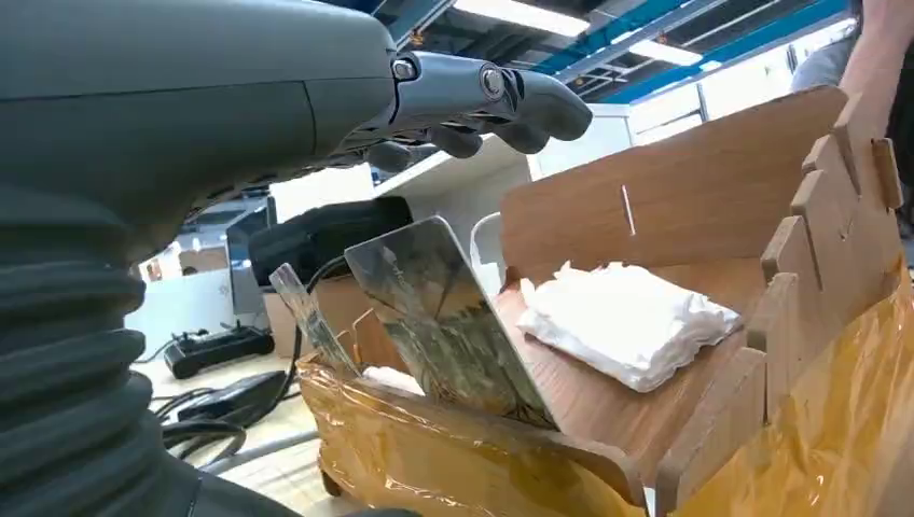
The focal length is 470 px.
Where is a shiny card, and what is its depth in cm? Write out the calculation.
Pixel: (447, 317)
Opposite edges: (391, 232), (489, 412)
Apparent size = √((489 − 391)² + (412 − 232)²) = 205 px
True size ≈ 4.7 cm
Distance from the camera = focal length × true size ÷ apparent size = 470 × 4.7 ÷ 205 = 10.8 cm
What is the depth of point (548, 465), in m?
0.090
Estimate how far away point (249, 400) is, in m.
0.480
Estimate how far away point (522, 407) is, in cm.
9.8
